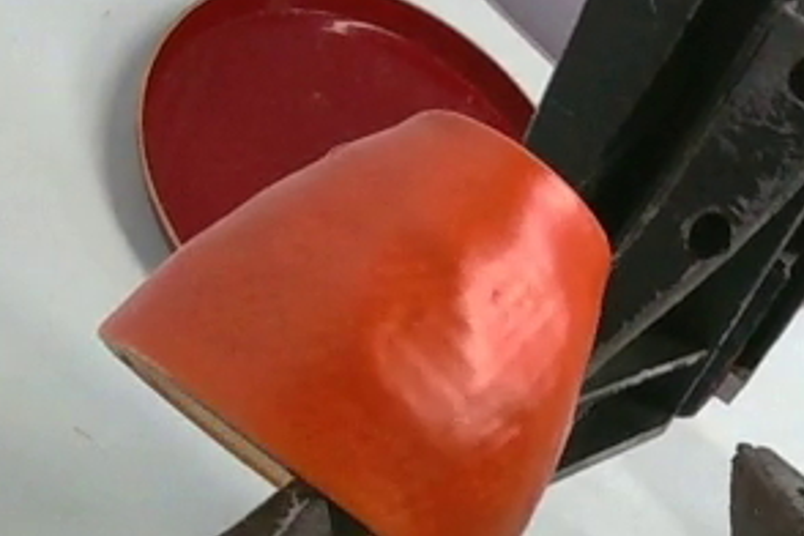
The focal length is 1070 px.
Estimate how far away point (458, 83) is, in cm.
77.2
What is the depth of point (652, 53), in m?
0.196
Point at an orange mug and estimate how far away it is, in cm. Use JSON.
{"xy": [378, 332], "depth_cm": 12.9}
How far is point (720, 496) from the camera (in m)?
0.750
